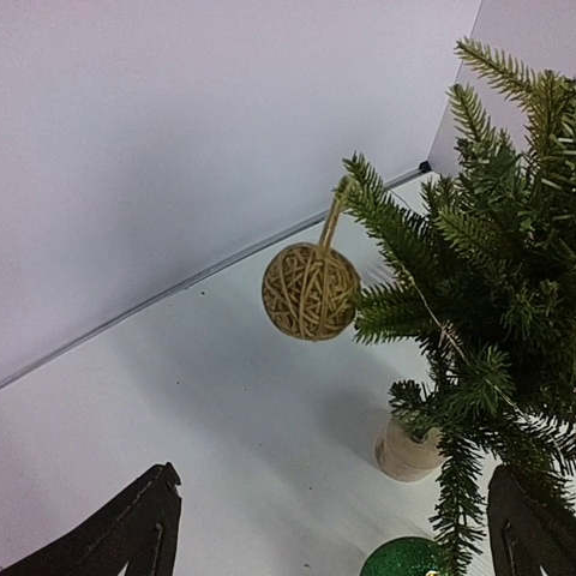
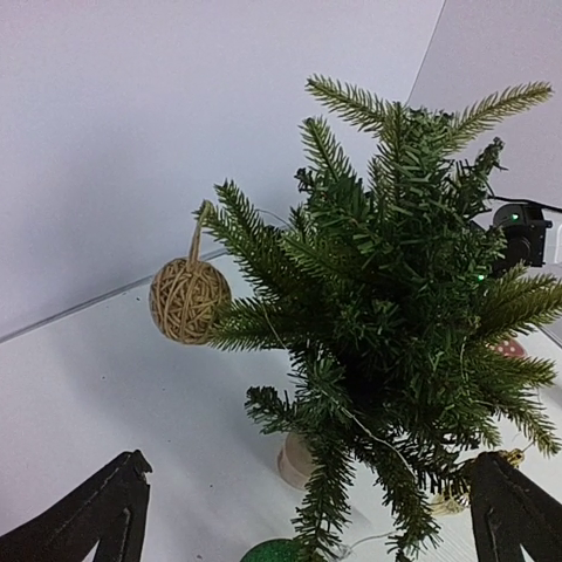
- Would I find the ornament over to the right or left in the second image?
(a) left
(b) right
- (a)
